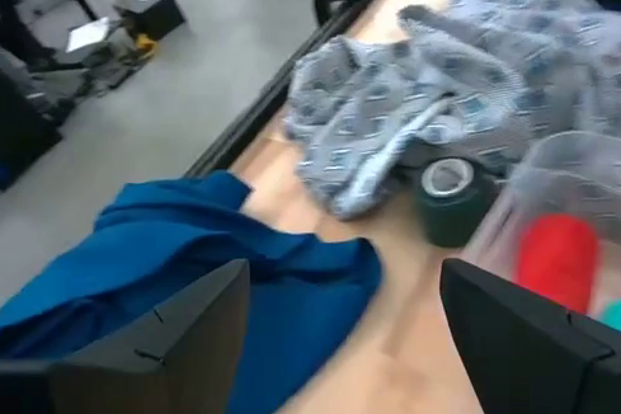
<question>Sliding the red roll @ column 558, row 257 straight sideways in the image until it meets the dark tape roll @ column 456, row 191, which direction would it travel: left or right?
a: right
b: left</question>
<answer>b</answer>
<question>If the dark tape roll @ column 456, row 191 is towed to the right on screen, is it being pulled toward the red roll @ column 558, row 257?
a: yes
b: no</question>
<answer>a</answer>
